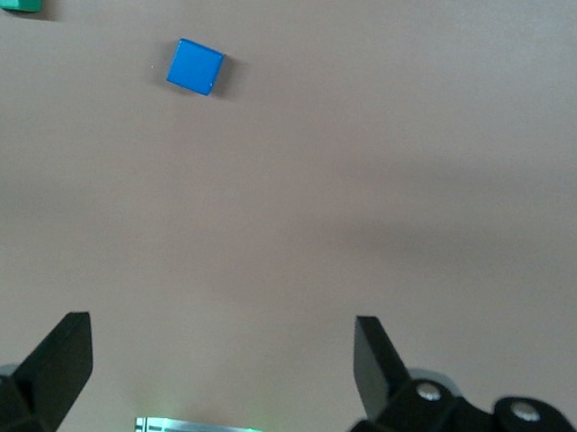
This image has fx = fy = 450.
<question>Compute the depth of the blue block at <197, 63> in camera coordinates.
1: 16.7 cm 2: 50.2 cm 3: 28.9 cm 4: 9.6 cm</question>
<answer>2</answer>
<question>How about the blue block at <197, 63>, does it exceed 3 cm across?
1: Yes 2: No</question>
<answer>1</answer>
